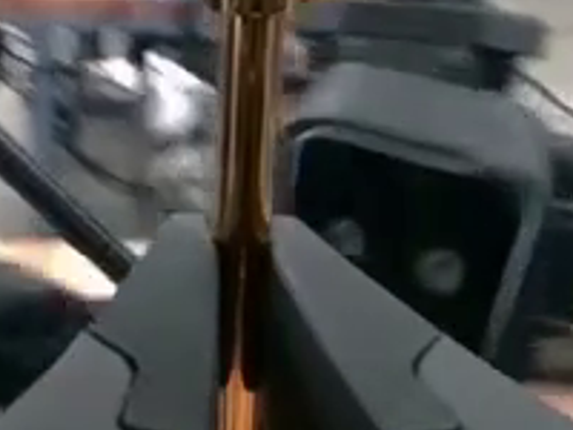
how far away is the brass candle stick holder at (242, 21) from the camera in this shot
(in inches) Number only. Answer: 3.4
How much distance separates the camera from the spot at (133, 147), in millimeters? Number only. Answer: 2750
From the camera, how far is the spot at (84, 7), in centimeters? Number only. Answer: 170.1
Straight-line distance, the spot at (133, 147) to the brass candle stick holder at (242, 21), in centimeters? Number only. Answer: 270.8
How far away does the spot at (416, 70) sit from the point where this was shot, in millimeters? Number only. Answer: 235
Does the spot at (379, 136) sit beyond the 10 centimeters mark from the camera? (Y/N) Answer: Y
